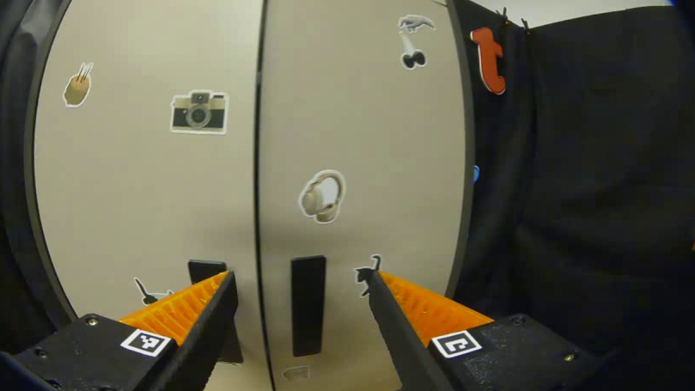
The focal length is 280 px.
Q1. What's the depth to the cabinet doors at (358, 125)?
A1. That's 25 centimeters.

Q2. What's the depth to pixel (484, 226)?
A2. That's 82 centimeters.

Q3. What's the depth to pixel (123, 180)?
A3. That's 17 centimeters.

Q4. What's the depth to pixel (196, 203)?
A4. That's 19 centimeters.

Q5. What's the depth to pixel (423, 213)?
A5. That's 30 centimeters.

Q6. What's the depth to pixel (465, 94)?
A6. That's 30 centimeters.

